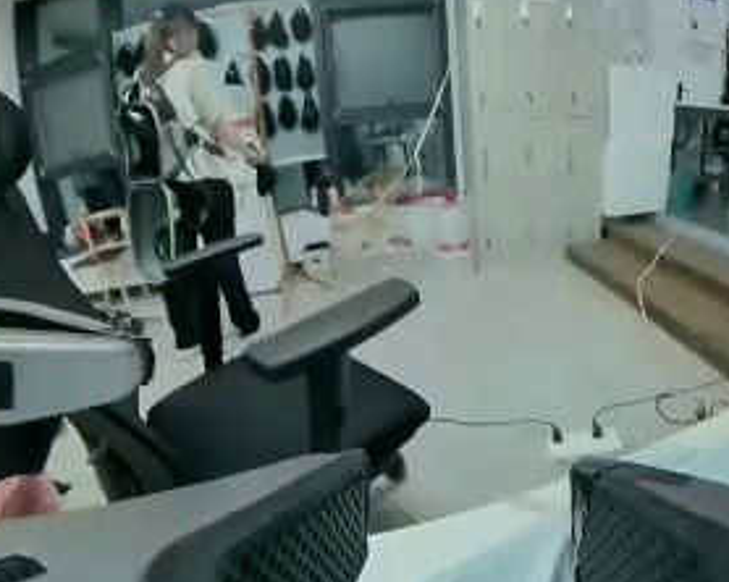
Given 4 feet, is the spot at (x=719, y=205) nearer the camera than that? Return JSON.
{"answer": false}
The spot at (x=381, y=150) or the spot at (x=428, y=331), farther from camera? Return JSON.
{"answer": "spot at (x=381, y=150)"}
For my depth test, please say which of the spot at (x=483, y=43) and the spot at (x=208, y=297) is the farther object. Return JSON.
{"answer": "spot at (x=483, y=43)"}
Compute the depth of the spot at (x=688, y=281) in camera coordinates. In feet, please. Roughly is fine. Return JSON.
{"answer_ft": 5}
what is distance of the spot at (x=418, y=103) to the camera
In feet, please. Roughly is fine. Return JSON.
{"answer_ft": 9}
